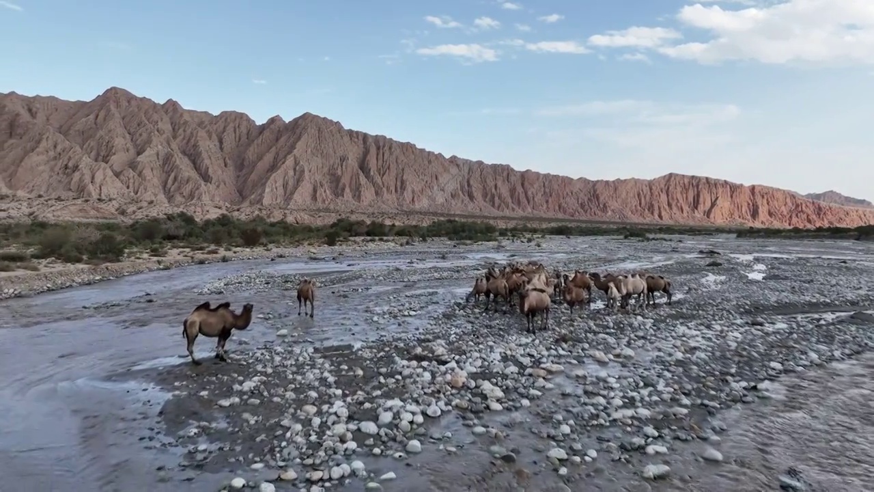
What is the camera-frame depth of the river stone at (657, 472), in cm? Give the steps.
Opposite edges: (641, 472), (670, 471)
Physical size across the view ≈ 30.6 cm
Size in pixels = √((670 − 641)² + (472 − 471)²) = 29 px
Focal length ≈ 550 px
Distance from the camera = focal length × physical size / size in pixels = 550 × 30.6 / 29 = 580.3 cm
